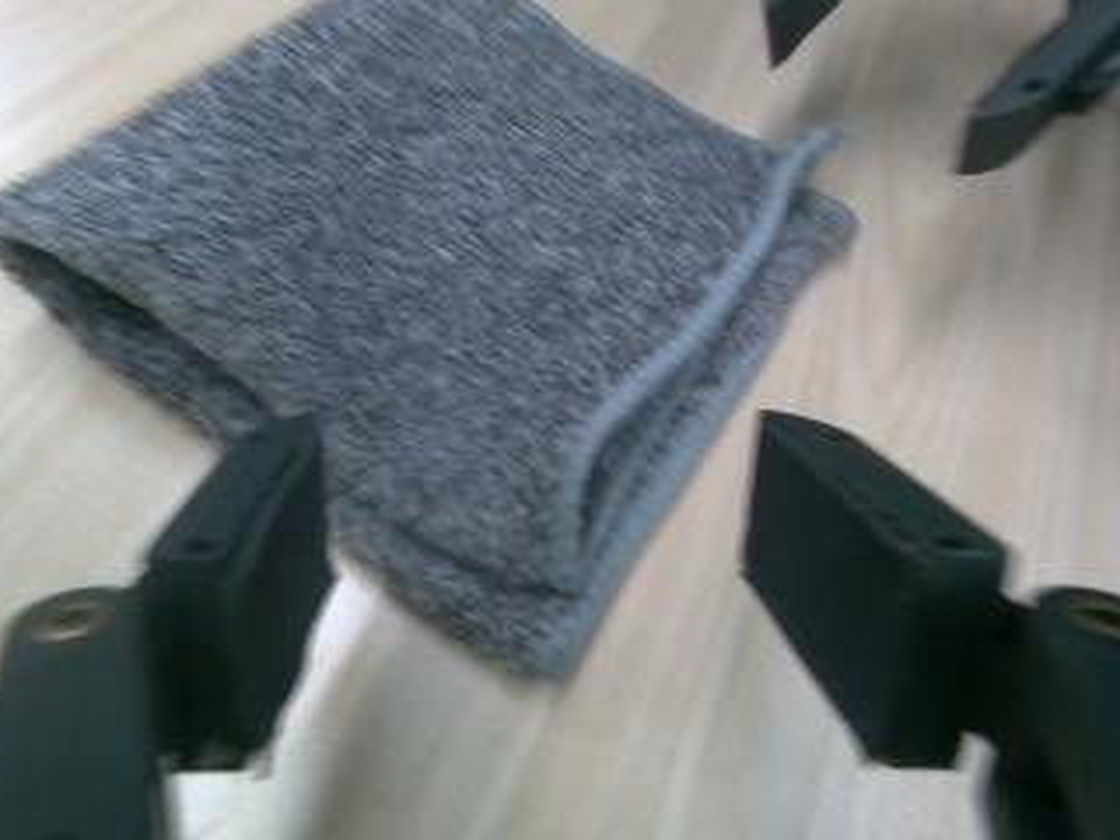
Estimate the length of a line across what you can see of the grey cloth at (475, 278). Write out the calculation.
True size: about 13.2 cm
Edges: (182, 89), (708, 429)
Size in pixels = sqrt((708 - 182)^2 + (429 - 89)^2) = 626 px
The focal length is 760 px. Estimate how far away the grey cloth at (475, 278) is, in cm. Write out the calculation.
Distance = focal length * true size / size in pixels = 760 * 13.2 / 626 = 16.0 cm
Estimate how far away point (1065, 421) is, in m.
0.178
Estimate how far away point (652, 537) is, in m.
0.151
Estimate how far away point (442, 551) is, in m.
0.135
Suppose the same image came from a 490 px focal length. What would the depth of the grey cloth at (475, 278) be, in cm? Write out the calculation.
Distance = focal length * true size / size in pixels = 490 * 13.2 / 626 = 10.3 cm
